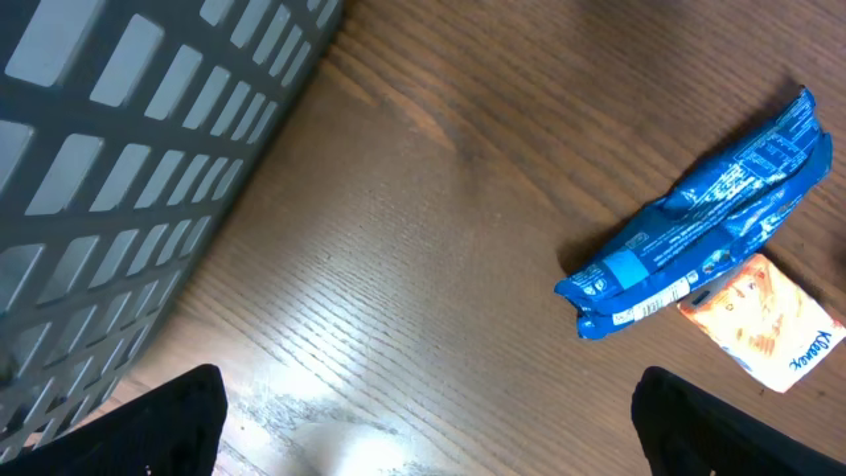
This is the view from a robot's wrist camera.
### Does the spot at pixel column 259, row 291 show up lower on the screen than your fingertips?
No.

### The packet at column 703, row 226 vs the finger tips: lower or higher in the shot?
In the shot, the packet at column 703, row 226 appears higher than the finger tips.

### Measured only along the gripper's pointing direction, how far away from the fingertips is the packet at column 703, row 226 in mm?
Around 161 mm forward.

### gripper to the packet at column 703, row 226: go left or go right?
I'd say right.

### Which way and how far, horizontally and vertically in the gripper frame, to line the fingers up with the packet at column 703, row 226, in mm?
Go 166 mm right and 33 mm down.

